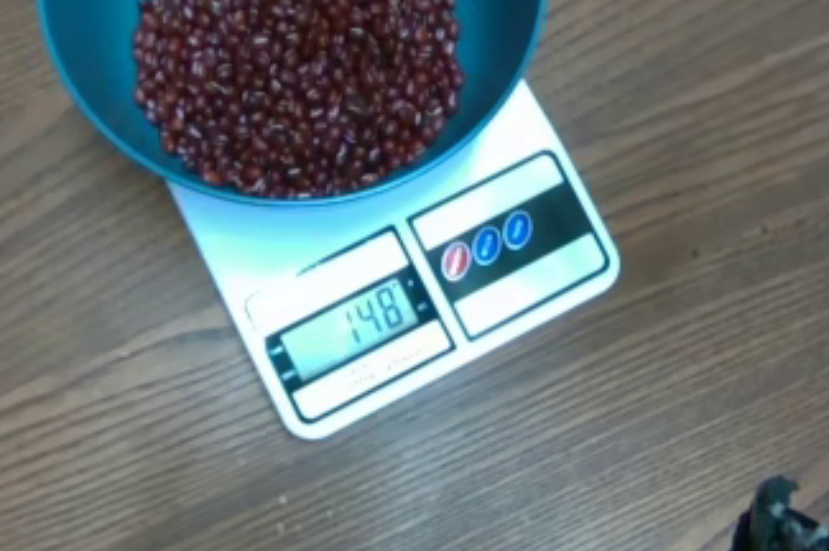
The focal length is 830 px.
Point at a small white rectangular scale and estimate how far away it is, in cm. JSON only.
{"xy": [383, 284], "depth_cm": 33.4}
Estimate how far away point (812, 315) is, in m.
0.353
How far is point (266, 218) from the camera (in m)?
0.336
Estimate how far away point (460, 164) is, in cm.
34.1
